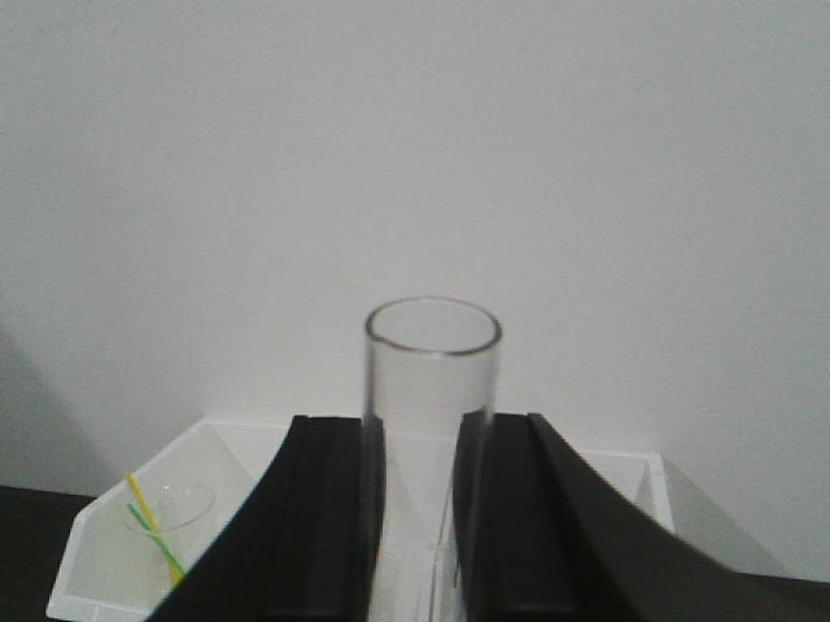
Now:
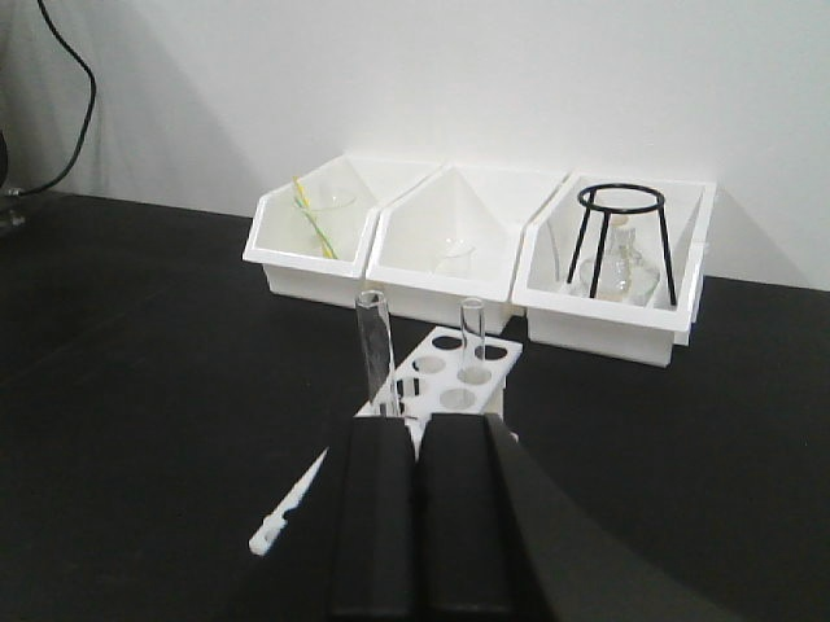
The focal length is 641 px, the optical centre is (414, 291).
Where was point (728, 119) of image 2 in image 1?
[663, 383]
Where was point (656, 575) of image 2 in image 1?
on the gripper
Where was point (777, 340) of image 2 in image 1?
out of view
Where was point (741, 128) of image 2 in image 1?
[679, 393]
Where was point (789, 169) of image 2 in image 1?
[741, 438]
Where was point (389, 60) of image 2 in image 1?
[259, 312]
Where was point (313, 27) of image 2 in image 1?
[163, 275]
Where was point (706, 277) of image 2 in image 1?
hidden
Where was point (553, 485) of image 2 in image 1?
on the gripper
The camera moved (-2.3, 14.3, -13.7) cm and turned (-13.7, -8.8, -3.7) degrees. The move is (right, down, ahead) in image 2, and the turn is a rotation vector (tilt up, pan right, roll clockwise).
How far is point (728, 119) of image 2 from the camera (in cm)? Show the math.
Match in image 1: (663, 383)
Lens distortion: small
Without the rotation = (663, 383) rotated by (13.7, 8.8, 3.7) degrees = (780, 250)
Disparity in y = 250 - 119 = 131 px
Pixels from centre = 250 - 291 = -41 px
Depth = (focal length * move down - pixels from centre * move ahead) / disparity = (641 * 14.3 - (-41) * (-13.7)) / 131 = (9166.3 - 561.7) / 131 = 8604.6 / 131 = 65.7 cm
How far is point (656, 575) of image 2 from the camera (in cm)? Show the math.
Match in image 1: it moves with the camera, so can't triangulate
Depth ≈ 7.3 cm
